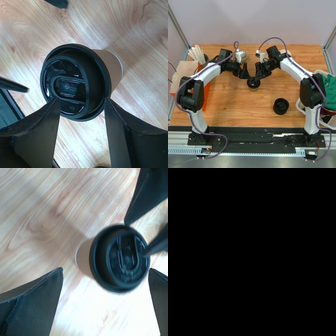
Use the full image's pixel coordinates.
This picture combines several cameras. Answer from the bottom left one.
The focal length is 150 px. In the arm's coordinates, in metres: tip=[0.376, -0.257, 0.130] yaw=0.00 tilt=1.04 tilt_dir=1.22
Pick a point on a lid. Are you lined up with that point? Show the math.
Lid: at (119, 258)
Where the gripper would land if it went straight down: (94, 271)
Offset right in the picture ≈ 0.025 m
Offset up in the picture ≈ 0.015 m
Picture right, in the arm's axes = (cos(yaw), sin(yaw)) = (cos(0.00), sin(0.00)) = (1.000, 0.000)
Picture up, in the arm's axes = (-sin(yaw), cos(yaw)) = (0.000, 1.000)
Move = offset right * picture right + offset up * picture up = 0.025 * (1.000, 0.000) + 0.015 * (0.000, 1.000) = (0.025, 0.015) m
New position = tip + move = (0.376, -0.257) + (0.025, 0.015) = (0.401, -0.242) m
Length of the move = sqrt(0.025^2 + 0.015^2) = 0.029 m
Lined up (within 0.02 m)? 0.029 >= 0.02, so no
